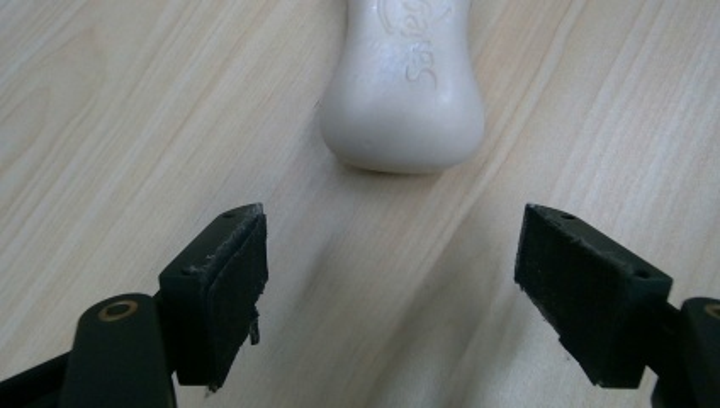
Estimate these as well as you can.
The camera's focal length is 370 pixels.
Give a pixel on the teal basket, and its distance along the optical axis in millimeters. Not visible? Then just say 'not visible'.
not visible
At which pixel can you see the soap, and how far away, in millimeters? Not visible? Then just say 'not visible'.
405,84, 107 millimetres
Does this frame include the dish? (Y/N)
N
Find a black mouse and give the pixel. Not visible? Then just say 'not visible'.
not visible
